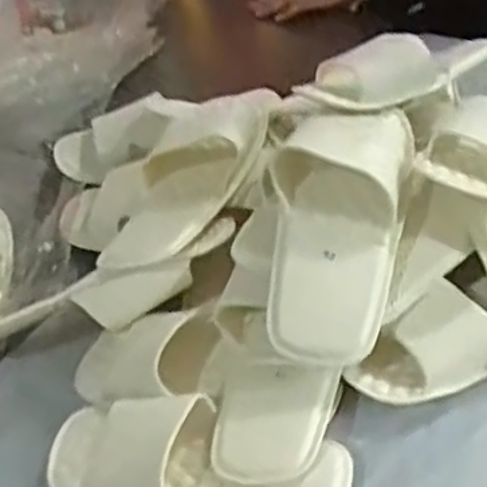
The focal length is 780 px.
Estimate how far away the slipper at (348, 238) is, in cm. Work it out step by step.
Edge pixels: (343, 114), (336, 367)
True size across the view ≈ 20.8 cm
Size in pixels = sqrt((343 - 336)^2 + (367 - 114)^2) = 253 px
Depth = focal length * true size / size in pixels = 780 * 20.8 / 253 = 64.1 cm
